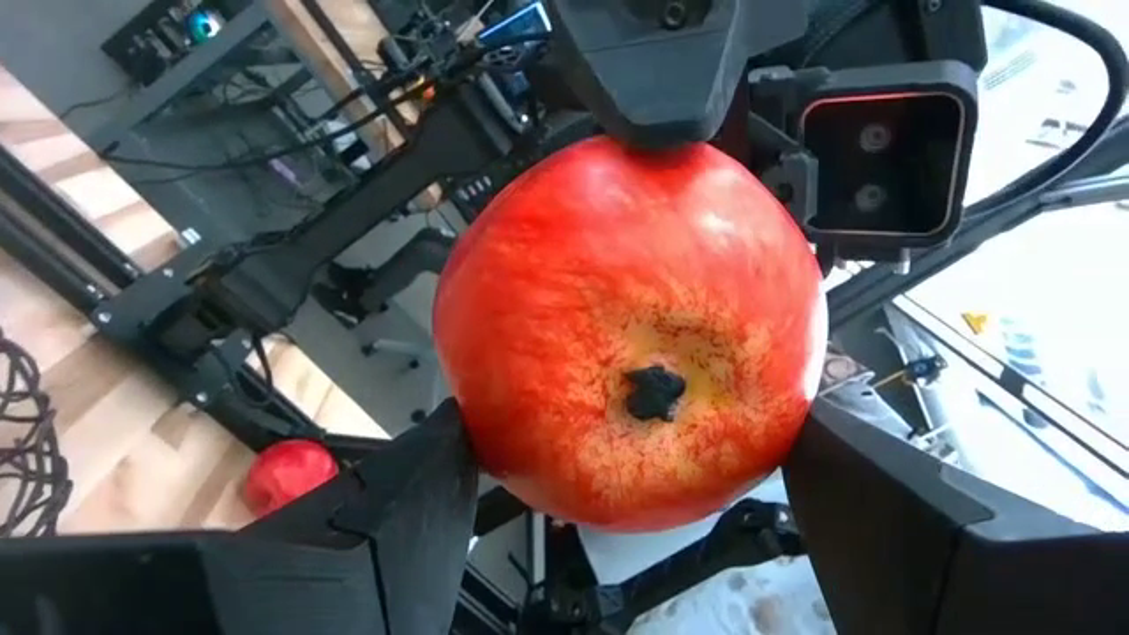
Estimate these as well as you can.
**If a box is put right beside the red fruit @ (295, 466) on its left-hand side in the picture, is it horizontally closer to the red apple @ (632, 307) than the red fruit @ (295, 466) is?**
no

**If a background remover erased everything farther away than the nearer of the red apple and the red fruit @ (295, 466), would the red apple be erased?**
no

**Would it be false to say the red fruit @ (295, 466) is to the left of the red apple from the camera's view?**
no

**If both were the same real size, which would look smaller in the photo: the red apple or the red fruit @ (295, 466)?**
the red fruit

